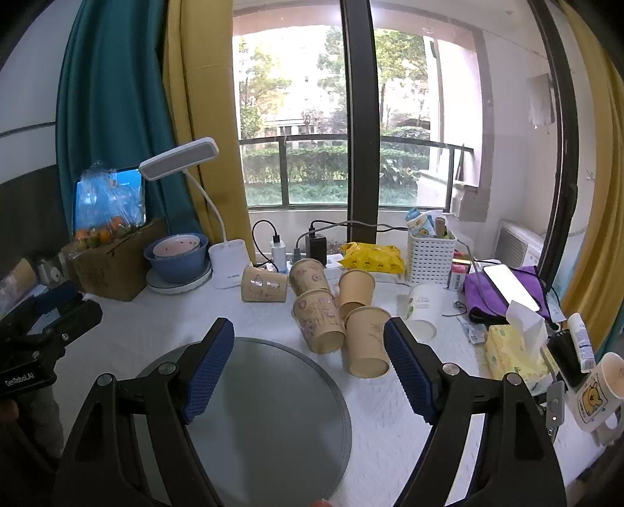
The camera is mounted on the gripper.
**Find a white basket and give the pixel.**
column 431, row 253

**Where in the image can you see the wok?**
Wok not visible.

**Distance to the surface at column 353, row 295 exceeds distance to the white paper cup at pixel column 423, row 310 by how much? Roughly is fine. Don't use digits.**
Six centimetres.

**Locate a round grey tray with one point.**
column 269, row 409

